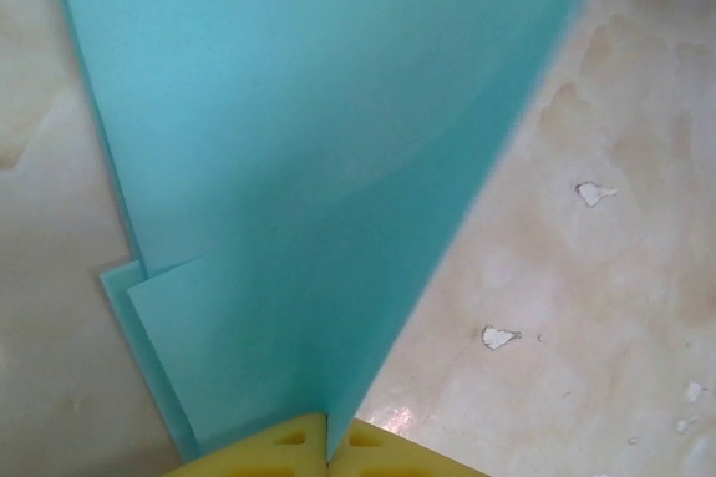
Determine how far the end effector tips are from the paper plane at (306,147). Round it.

6 cm.

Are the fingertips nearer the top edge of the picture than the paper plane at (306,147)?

No.

